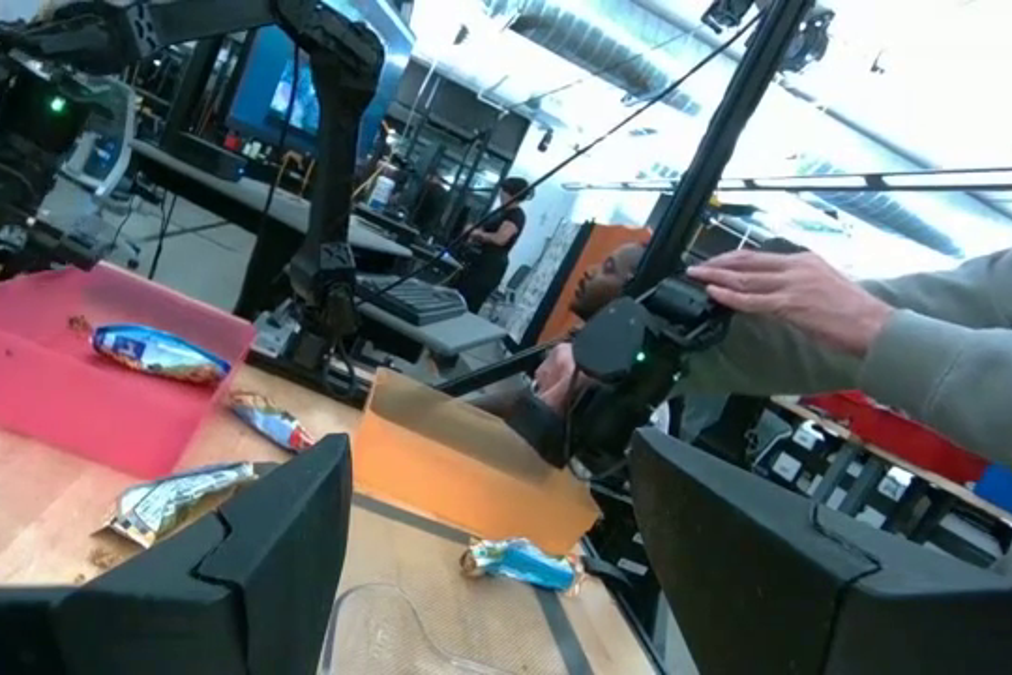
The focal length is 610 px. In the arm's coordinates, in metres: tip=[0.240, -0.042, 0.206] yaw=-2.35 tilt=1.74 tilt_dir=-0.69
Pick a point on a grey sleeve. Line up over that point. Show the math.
Grey sleeve: at (939, 368)
Going straight down, the gripper lands: below the image
Error right in the image ~ 0.315 m
Error up in the image ~ 0.290 m
Image right, in the arm's axes = (cos(yaw), sin(yaw)) = (cos(-2.35), sin(-2.35)) = (-0.703, -0.711)
Image up, in the arm's axes = (-sin(yaw), cos(yaw)) = (0.711, -0.703)
Move = error right * image right + error up * image up = 0.315 * (-0.703, -0.711) + 0.290 * (0.711, -0.703) = (-0.015, -0.428) m
New position = tip + move = (0.240, -0.042) + (-0.015, -0.428) = (0.225, -0.470) m
Length of the move = sqrt((-0.015)**2 + (-0.428)**2) = 0.428 m
Already lined up (within 0.02 m)? 0.428 >= 0.02, so no
